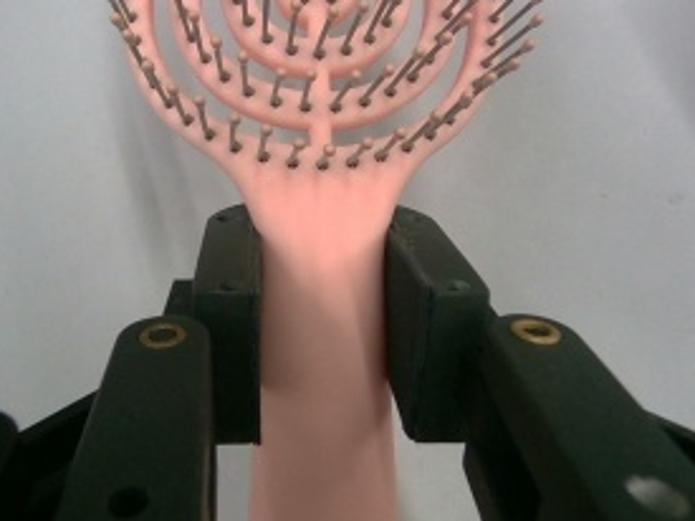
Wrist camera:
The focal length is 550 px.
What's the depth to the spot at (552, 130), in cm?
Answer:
16.0 centimetres.
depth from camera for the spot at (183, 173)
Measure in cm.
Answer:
Close to 14.6 centimetres.
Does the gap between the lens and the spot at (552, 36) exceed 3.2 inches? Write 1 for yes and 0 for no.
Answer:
1
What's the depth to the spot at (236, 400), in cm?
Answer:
Estimated at 7.7 centimetres.
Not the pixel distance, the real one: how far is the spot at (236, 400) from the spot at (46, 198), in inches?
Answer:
Straight line: 3.8 inches.
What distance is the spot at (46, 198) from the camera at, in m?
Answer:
Its depth is about 0.140 metres.
